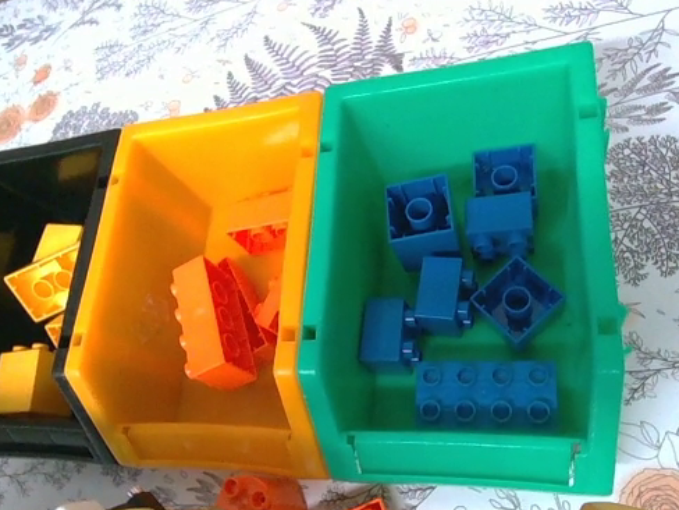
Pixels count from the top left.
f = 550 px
Input: Suppose a toy car drives from the black container at pixel (17, 191) straight to the photo's right side. Does it have to cross the middle of the photo?
Output: Yes.
Input: For the quickest grab of the yellow-orange bin at pixel (187, 172), should the gripper parked at the right or left edge of the picture be used?
Output: Left.
